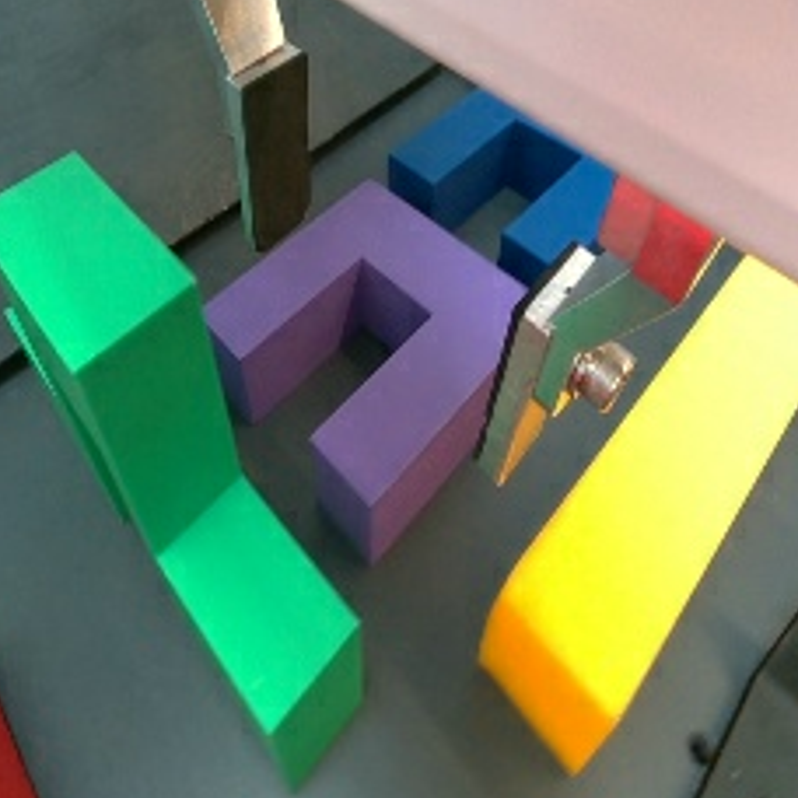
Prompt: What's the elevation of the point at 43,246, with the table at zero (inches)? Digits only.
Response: 3.9

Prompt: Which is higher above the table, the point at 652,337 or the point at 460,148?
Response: point at 460,148

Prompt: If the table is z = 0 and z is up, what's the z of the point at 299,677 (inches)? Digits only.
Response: 1.8

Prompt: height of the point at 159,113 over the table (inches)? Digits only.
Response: 1.7

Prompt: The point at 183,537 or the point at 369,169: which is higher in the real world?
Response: point at 183,537

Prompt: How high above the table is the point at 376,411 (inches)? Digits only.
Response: 1.2

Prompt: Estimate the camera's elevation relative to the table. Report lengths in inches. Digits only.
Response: 6.9

